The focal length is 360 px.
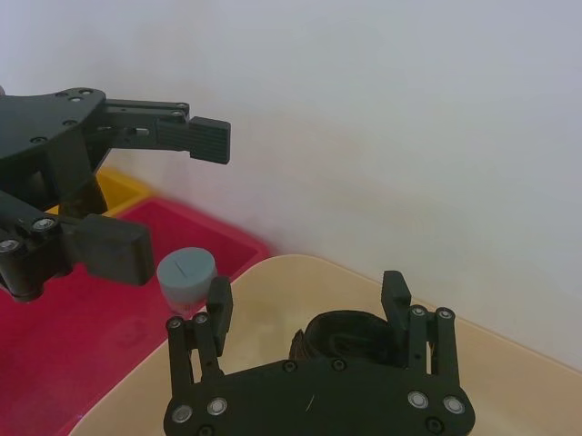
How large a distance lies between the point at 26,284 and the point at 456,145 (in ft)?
0.735

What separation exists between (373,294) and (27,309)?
32.0 cm

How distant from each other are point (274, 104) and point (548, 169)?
0.638ft

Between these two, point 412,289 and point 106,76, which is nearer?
point 412,289

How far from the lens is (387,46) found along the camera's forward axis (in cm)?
21.7

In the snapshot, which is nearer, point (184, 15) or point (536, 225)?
point (536, 225)

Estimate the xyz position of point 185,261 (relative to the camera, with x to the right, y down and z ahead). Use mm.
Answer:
(-94, 38, 311)

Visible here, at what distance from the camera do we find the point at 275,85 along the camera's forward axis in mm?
280

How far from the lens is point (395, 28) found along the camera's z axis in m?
0.209

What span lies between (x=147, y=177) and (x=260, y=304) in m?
0.233

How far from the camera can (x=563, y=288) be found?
0.732ft

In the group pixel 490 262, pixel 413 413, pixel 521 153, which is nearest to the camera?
pixel 413 413

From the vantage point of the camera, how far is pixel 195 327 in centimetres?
14.6

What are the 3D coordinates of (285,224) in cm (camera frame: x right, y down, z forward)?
(-0.7, 0.7, 35.5)

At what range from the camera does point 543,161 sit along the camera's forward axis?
0.642 ft

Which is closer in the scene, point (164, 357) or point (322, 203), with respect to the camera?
point (164, 357)

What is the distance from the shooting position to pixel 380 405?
0.098 meters

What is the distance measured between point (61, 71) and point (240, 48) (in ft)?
1.001

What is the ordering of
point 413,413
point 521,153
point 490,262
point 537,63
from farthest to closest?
point 490,262 > point 521,153 > point 537,63 > point 413,413

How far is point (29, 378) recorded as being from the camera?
0.309 metres

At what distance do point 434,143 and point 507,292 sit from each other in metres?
0.118

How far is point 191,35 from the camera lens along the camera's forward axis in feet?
0.996

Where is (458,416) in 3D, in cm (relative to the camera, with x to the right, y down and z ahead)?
(4.5, 5.4, 9.6)
